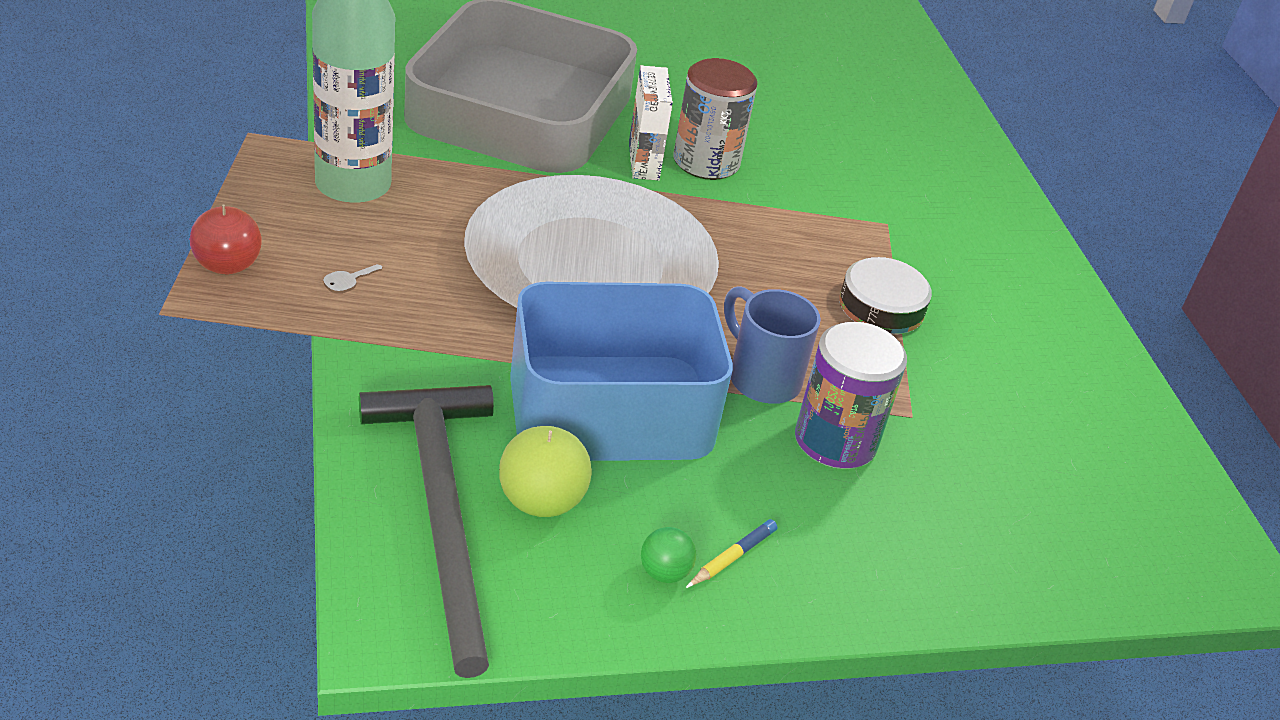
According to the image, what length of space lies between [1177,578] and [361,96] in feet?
2.768

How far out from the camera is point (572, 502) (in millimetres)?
1135

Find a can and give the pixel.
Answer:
(850,394)

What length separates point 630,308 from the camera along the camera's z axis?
127.9cm

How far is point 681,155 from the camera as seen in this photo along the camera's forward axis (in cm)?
155.3

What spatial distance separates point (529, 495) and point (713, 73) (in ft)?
1.914

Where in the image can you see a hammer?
(442, 502)

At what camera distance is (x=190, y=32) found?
9.184ft

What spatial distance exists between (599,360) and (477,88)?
46.8 cm

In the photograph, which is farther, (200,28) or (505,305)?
(200,28)

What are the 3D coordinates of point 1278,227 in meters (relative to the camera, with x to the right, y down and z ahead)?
(1.003, -0.208, 2.280)

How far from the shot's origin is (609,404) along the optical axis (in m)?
1.175

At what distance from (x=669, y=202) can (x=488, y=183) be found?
0.189 metres

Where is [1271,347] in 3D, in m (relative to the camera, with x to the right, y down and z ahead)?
(1.002, -0.020, 2.302)

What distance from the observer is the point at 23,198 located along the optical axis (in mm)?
2347

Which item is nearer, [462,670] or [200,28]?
[462,670]

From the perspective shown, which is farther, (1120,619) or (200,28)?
(200,28)

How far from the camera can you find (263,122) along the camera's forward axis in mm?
2601

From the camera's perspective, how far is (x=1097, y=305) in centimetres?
148.0
